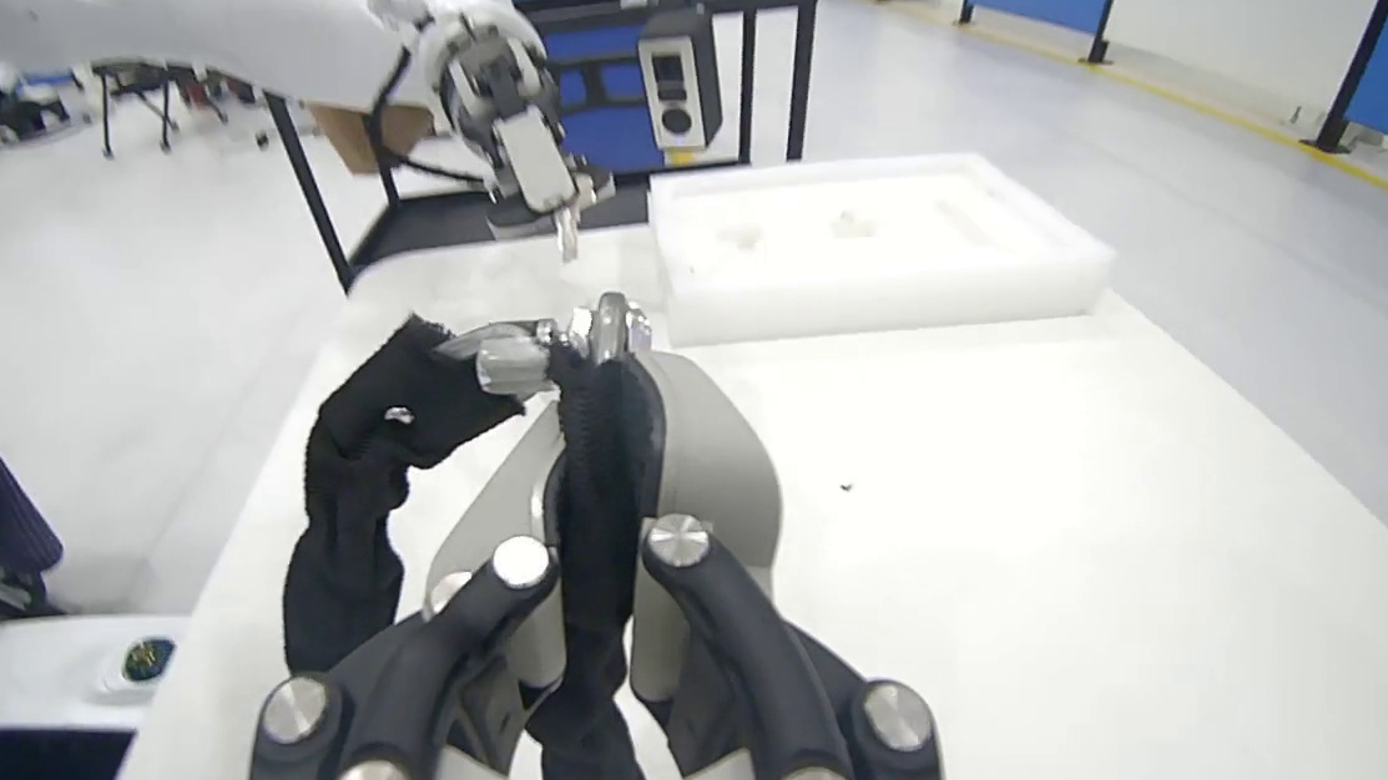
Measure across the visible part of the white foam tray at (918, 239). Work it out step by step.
Real size ≈ 29.7 cm
Opposite edges: (660, 261), (1081, 229)
Apparent size = √((1081 − 660)² + (261 − 229)²) = 422 px
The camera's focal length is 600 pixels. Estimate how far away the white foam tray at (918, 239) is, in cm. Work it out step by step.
Distance from the camera = focal length × real size ÷ apparent size = 600 × 29.7 ÷ 422 = 42.2 cm
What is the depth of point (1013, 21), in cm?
356.0
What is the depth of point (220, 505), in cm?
117.6
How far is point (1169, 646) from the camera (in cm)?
23.3
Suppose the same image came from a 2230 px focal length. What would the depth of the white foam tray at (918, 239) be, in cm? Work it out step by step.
Distance from the camera = focal length × real size ÷ apparent size = 2230 × 29.7 ÷ 422 = 156.9 cm
